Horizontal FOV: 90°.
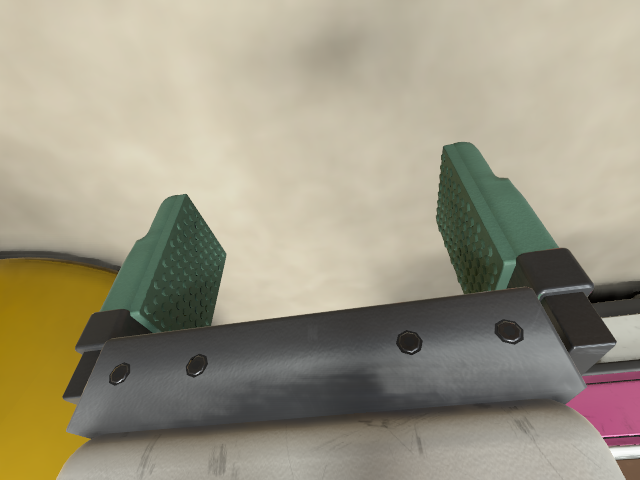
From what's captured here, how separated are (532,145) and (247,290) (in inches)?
17.59

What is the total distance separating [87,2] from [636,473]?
2.415 ft

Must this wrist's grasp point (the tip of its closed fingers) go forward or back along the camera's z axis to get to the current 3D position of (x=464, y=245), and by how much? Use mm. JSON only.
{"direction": "back", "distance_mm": 28}

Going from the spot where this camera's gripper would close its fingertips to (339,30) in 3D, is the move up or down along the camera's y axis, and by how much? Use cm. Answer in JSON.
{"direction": "up", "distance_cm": 16.1}

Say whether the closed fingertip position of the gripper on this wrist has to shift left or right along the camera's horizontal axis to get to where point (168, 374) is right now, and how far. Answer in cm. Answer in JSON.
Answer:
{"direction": "left", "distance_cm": 3.1}

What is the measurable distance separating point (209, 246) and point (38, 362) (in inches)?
15.43

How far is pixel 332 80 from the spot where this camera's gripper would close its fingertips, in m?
0.213

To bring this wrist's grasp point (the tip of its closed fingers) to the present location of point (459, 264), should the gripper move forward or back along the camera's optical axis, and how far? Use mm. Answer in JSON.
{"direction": "back", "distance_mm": 18}

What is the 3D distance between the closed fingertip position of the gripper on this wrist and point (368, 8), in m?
0.216

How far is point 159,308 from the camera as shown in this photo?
0.097 metres

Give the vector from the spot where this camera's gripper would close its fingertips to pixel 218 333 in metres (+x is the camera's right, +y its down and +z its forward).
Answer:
(-0.022, 0.034, -0.060)

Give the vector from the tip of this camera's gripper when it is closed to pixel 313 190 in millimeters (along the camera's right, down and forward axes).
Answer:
(-7, -47, 259)

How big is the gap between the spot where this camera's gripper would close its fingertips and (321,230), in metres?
0.311

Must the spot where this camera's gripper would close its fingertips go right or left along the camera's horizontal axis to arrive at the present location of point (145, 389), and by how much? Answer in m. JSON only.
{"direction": "left", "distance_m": 0.035}

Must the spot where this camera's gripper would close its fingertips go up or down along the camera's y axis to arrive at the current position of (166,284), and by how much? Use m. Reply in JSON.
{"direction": "down", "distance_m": 0.027}

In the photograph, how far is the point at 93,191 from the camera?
383 mm

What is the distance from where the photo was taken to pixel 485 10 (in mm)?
259

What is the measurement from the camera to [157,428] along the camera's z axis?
0.204 feet

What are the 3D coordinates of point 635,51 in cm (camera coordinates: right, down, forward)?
(27.9, -16.7, 28.4)

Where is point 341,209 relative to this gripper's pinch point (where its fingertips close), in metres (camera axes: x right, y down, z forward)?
(0.028, -0.026, 0.283)
